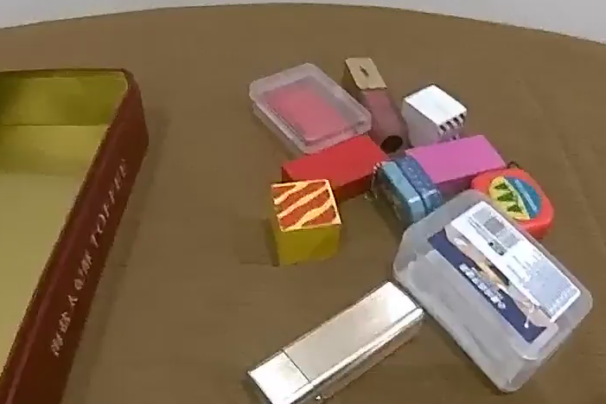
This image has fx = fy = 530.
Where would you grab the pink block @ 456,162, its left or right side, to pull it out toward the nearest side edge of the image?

right

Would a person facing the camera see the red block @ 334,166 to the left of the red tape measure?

no

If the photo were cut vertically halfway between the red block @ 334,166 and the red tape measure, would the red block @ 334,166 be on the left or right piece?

left

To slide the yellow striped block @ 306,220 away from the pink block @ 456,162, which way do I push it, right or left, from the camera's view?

left

